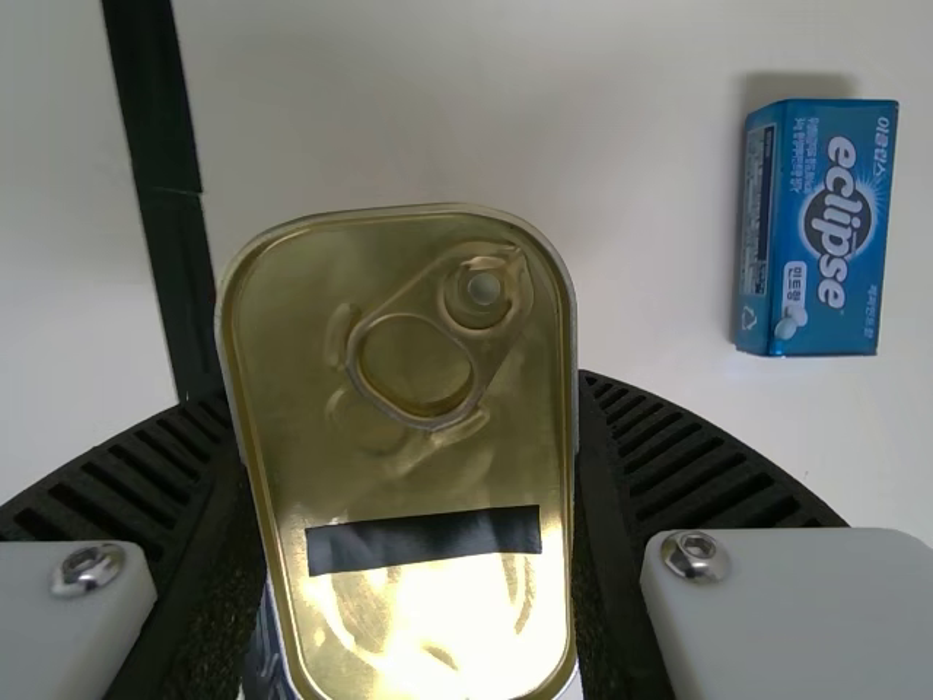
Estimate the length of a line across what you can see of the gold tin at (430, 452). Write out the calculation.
Real span ~ 5.3 cm
Edge pixels: (241, 452), (575, 452)
Apparent span = 575 - 241 = 334 px
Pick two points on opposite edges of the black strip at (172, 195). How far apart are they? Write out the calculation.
Real span ~ 1.9 cm
Edge pixels: (138, 202), (201, 190)
Apparent span = sqrt((201 - 138)**2 + (202 - 190)**2) = 64 px
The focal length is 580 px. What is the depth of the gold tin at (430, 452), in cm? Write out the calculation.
Depth = focal length * real span / apparent span = 580 * 5.3 / 334 = 9.2 cm
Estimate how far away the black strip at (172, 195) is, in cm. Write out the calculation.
Depth = focal length * real span / apparent span = 580 * 1.9 / 64 = 17.2 cm
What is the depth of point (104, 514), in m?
0.076
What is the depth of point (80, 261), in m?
0.174
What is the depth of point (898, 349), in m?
0.203
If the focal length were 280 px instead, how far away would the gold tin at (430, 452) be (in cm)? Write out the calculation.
Depth = focal length * real span / apparent span = 280 * 5.3 / 334 = 4.4 cm
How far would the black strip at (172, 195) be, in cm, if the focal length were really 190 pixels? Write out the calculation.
Depth = focal length * real span / apparent span = 190 * 1.9 / 64 = 5.6 cm
